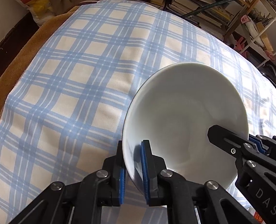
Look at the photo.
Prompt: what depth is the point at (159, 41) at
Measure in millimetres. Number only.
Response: 217

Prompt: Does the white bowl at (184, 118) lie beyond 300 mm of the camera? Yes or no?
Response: no

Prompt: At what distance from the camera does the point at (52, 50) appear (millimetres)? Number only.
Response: 197

